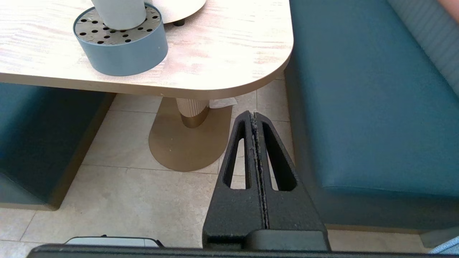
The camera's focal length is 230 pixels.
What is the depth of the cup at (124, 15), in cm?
29.4
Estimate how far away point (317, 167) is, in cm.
61.4
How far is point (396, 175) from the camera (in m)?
0.578
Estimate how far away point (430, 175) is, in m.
0.582
